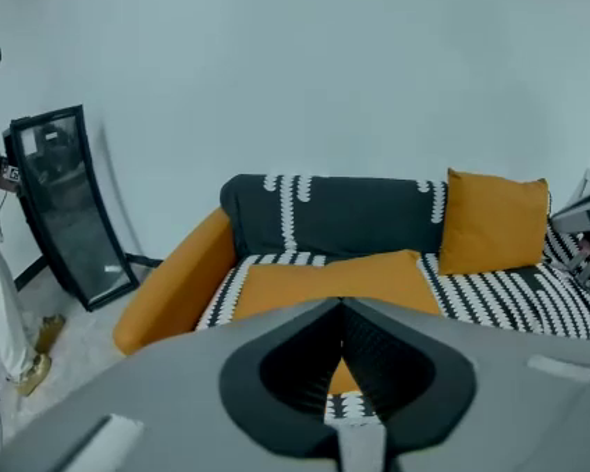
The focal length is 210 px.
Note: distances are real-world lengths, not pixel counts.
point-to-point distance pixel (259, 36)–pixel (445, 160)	86.7 centimeters
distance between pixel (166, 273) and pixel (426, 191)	90.6 centimeters
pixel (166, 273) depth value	56.2 centimeters
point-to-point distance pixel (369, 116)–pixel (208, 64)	65.2 centimeters
